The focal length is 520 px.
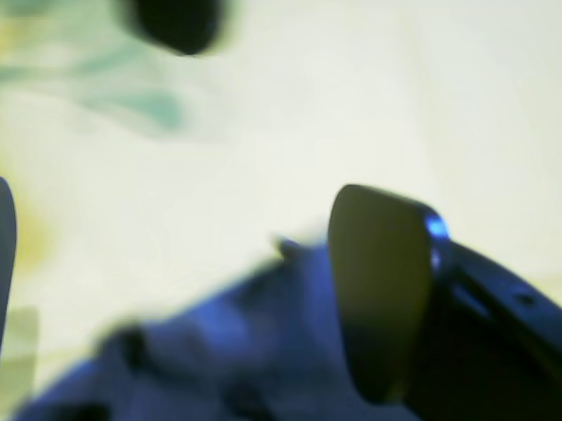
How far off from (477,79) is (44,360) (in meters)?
0.297

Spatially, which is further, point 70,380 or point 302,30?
point 302,30

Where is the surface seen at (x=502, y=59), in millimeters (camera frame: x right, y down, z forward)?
(132, -92, 361)

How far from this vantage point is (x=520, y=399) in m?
0.066

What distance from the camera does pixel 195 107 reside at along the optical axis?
0.292 meters

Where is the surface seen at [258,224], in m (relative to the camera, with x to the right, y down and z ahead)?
(-0.013, 0.007, 0.277)

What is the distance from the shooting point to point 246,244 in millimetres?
272

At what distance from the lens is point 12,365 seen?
217mm

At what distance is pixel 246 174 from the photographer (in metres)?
0.286

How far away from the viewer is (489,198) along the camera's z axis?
0.322m

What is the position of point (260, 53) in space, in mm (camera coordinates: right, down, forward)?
(-14, -92, 315)

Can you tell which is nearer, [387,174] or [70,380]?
[70,380]

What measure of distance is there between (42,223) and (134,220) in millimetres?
47

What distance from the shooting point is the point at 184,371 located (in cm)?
23.6

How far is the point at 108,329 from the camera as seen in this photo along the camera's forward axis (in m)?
0.235

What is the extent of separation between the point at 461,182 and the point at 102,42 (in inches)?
8.62

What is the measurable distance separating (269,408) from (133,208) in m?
0.119

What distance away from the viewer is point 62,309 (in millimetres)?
233

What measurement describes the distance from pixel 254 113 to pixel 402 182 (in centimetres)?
9.0

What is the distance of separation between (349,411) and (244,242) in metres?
0.095

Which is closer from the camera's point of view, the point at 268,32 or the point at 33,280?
the point at 33,280
